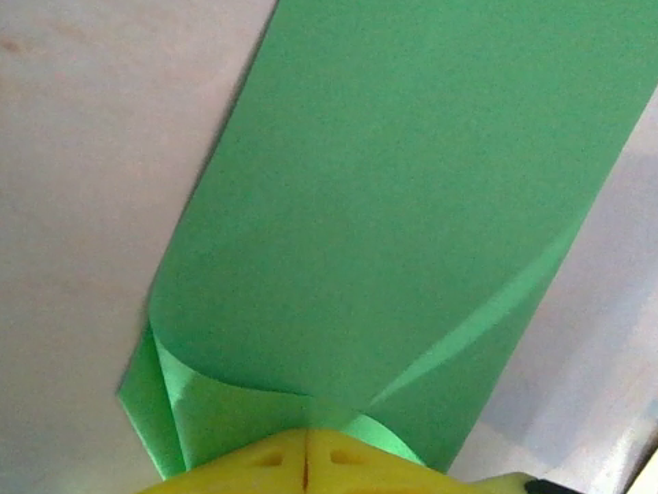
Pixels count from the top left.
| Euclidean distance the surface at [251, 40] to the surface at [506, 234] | 7.5 cm |
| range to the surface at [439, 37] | 8.1 cm |
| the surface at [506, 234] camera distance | 11.6 cm |
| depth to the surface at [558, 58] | 10.4 cm |
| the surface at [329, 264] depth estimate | 8.3 cm |
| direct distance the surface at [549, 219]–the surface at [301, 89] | 8.1 cm |
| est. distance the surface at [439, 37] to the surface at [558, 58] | 3.6 cm |
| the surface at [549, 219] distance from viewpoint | 12.6 cm |
